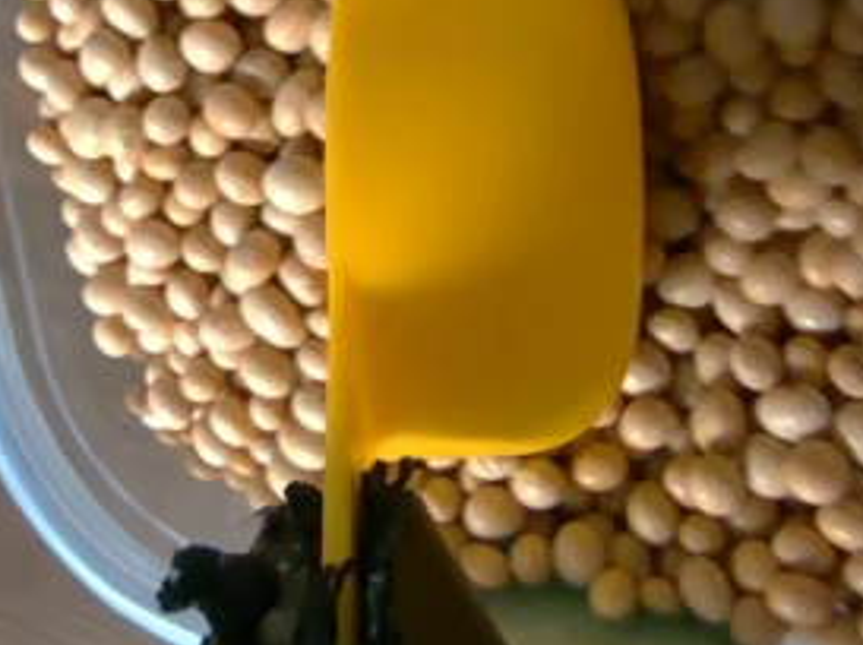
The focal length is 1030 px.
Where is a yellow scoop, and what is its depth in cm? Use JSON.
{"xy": [485, 99], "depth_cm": 10.0}
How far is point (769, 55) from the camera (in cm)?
9.8
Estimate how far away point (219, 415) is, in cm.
15.1
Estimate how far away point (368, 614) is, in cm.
7.4
